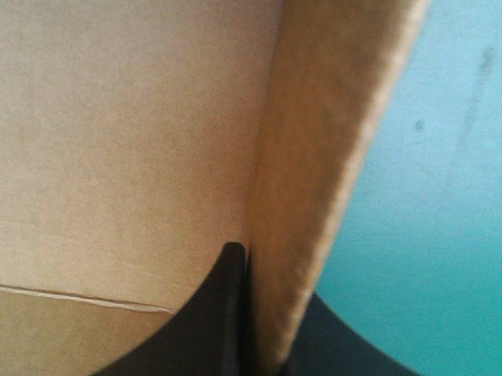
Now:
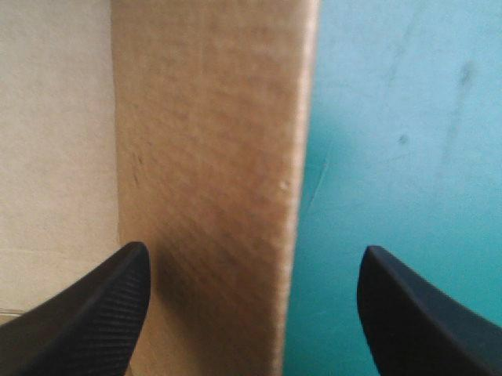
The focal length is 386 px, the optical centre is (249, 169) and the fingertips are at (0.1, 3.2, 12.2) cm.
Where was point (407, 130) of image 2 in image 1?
[424, 115]
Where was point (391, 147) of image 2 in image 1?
[407, 133]
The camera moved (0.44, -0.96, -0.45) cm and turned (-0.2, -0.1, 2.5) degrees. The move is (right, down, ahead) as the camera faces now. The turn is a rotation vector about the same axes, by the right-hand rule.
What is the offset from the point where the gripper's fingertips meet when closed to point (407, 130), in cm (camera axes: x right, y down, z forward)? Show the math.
Match in image 1: (424, 115)
Lens distortion: small
Without the rotation = (424, 115) rotated by (0.2, 0.1, -2.5) degrees = (422, 106)
Parallax in y = 106 − 130 = -24 px
Pixels from centre = 106 − 169 = -63 px
Depth = (focal length × move down − pixels from centre × move ahead) / parallax = (386 × (-0.96) − (-63) × (-0.45)) / (-24) = (-370.56 − 28.35) / (-24) = -398.91 / (-24) = 16.6 cm
Right of the camera = (x − centre x) × depth / focal length = (407 − 249) × 16.6 / 386 = 6.8 cm
Down from the camera = (y − centre y) × depth / focal length = (130 − 169) × 16.6 / 386 = -1.7 cm
From the fingertips = (right, down, depth) − fingertips = (6.8, -1.7, 16.6) − (0.1, 3.2, 12.2) = (6.7, -4.9, 4.4) cm
Is that point where the fingertips would close? no
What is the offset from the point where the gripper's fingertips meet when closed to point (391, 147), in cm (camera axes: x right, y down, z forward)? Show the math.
Match in image 1: (407, 133)
Lens distortion: small
Without the rotation = (407, 133) rotated by (0.2, 0.1, -2.5) degrees = (406, 125)
Parallax in y = 125 − 147 = -22 px
Pixels from centre = 125 − 169 = -44 px
Depth = (focal length × move down − pixels from centre × move ahead) / parallax = (386 × (-0.96) − (-44) × (-0.45)) / (-22) = (-370.56 − 19.8) / (-22) = -390.36 / (-22) = 17.7 cm
Right of the camera = (x − centre x) × depth / focal length = (391 − 249) × 17.7 / 386 = 6.5 cm
Down from the camera = (y − centre y) × depth / focal length = (147 − 169) × 17.7 / 386 = -1.0 cm
From the fingertips = (right, down, depth) − fingertips = (6.5, -1.0, 17.7) − (0.1, 3.2, 12.2) = (6.4, -4.2, 5.5) cm
Is that point where the fingertips would close? no
